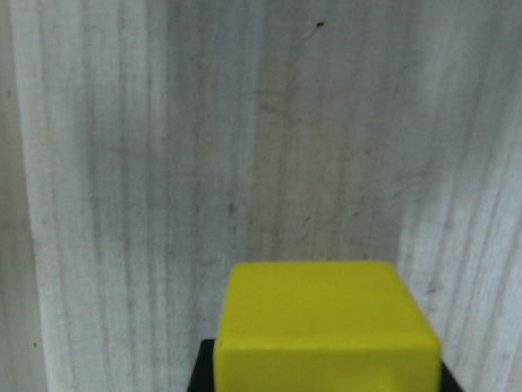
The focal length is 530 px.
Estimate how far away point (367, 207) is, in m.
0.19
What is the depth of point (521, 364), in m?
0.21
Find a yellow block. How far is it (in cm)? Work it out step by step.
Pixel: (327, 350)
Opposite edges: (214, 365), (439, 365)
Size in pixels = 439 - 214 = 225 px
True size: about 5.0 cm
Distance from the camera = focal length * true size / size in pixels = 530 * 5.0 / 225 = 11.8 cm
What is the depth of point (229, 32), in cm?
16.6
